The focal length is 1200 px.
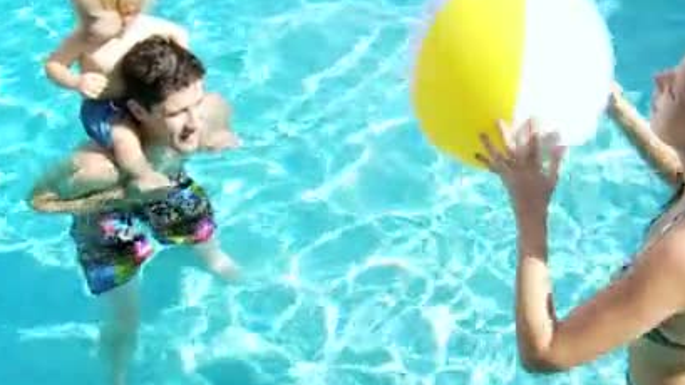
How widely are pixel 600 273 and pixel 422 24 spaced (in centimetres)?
255

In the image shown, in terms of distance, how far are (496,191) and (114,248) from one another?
210 cm

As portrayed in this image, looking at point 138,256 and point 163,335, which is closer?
point 138,256

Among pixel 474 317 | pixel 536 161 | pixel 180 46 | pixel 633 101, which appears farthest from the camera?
pixel 633 101

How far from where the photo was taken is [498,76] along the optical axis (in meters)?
2.63

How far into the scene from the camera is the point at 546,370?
2649mm

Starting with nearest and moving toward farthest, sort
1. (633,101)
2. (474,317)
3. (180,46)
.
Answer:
(180,46) < (474,317) < (633,101)

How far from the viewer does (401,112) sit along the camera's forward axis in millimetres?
6099

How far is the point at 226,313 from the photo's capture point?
510 centimetres

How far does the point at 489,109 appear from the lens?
2.65 meters

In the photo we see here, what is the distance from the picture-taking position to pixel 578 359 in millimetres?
2584

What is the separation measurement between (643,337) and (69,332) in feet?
9.76

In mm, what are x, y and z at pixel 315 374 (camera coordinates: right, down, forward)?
(-106, 724, 4798)

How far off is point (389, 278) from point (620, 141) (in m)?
1.43

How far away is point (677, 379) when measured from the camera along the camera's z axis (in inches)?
109

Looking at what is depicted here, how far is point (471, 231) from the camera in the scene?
5.38 metres

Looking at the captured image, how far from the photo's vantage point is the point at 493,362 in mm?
4770

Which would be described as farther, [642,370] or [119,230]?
[119,230]

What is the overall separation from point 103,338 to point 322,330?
0.96 metres

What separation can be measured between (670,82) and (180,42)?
77.7 inches

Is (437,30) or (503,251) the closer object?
(437,30)

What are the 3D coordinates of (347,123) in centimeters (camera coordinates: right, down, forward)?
(3, -35, 606)

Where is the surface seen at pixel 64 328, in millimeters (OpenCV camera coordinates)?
(-1176, 577, 5131)
